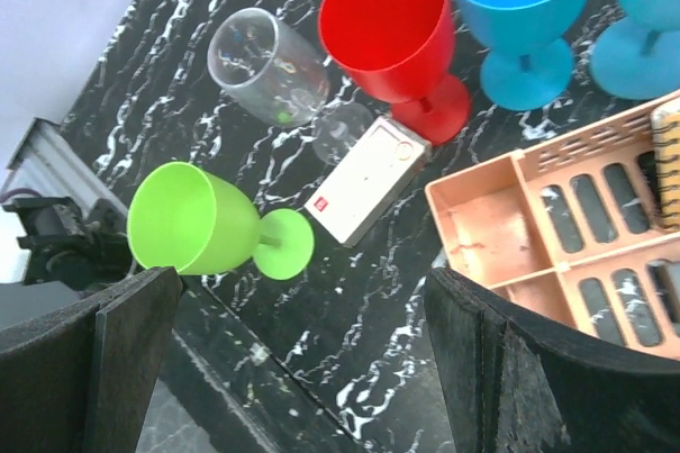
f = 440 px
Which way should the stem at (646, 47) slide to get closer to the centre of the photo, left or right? left
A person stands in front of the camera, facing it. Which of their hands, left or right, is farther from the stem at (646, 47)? right
